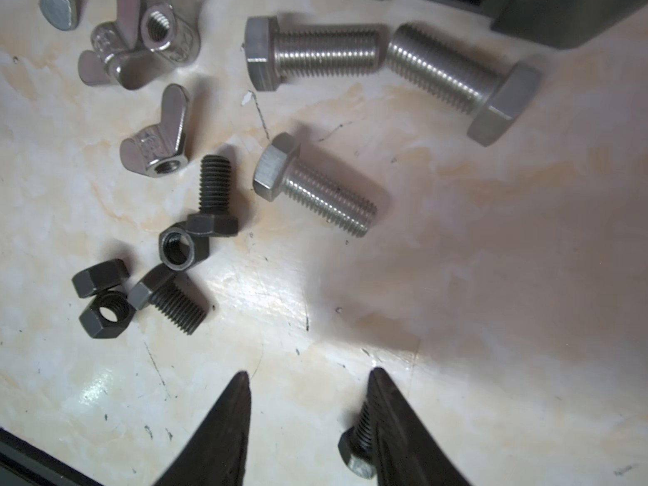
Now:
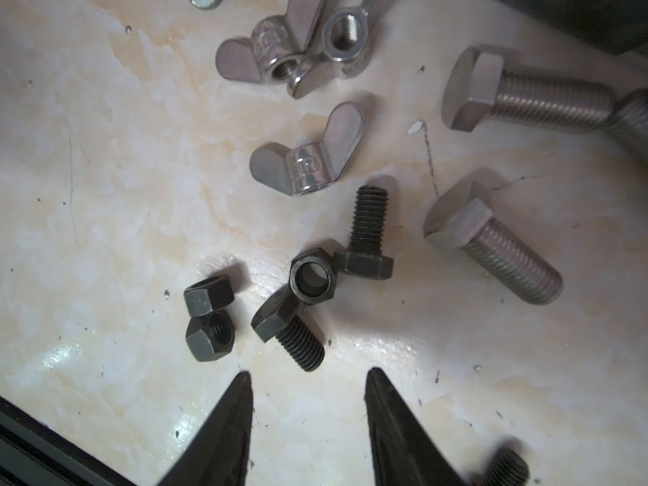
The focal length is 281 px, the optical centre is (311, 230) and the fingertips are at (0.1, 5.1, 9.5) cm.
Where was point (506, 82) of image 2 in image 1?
[282, 41]
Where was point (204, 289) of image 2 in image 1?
[87, 270]
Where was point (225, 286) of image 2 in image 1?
[110, 267]
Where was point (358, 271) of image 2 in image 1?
[196, 230]
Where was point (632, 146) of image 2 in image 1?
[410, 76]
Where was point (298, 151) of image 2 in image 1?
[143, 134]
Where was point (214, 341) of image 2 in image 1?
[104, 318]
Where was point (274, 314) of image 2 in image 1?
[140, 283]
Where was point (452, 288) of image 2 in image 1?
[303, 238]
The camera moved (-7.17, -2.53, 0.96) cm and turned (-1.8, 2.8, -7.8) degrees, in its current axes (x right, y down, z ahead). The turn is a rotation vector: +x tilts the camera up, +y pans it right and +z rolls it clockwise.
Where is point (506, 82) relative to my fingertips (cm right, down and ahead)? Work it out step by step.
Match in image 1: (282, 41)
Lens distortion: small
With the camera's turn undone = (282, 41) rotated by (1.8, -2.8, 7.8) degrees = (295, 24)
Disparity in x = 295 - 506 = -211 px
Pixels from centre = 295 - 311 = -16 px
Depth = (focal length · move right - pixels from centre · move ahead) / disparity = (281 · (-7.17) - (-16) · 0.96) / (-211) = (-2014.77 - (-15.36)) / (-211) = -1999.41 / (-211) = 9.5 cm
Right of the camera ≈ 6.6 cm
Down from the camera ≈ -4.6 cm
From the fingertips = (right, down, depth) - fingertips = (6.6, -4.6, 9.5) - (0.1, 5.1, 9.5) = (6.5, -9.7, 0.0) cm
Would the fingertips close on that exact spot? no
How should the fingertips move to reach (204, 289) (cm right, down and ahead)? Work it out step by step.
Match in image 1: (87, 270)
Lens distortion: small
With the camera's turn undone = (87, 270) rotated by (1.8, -2.8, 7.8) degrees = (61, 230)
Disparity in x = 61 - 204 = -143 px
Pixels from centre = 61 - 311 = -250 px
Depth = (focal length · move right - pixels from centre · move ahead) / disparity = (281 · (-7.17) - (-250) · 0.96) / (-143) = (-2014.77 - (-240)) / (-143) = -1774.77 / (-143) = 12.4 cm
Right of the camera ≈ -4.7 cm
Down from the camera ≈ 2.4 cm
From the fingertips = (right, down, depth) - fingertips = (-4.7, 2.4, 12.4) - (0.1, 5.1, 9.5) = (-4.8, -2.7, 2.9) cm
Would the fingertips close on that exact spot? no
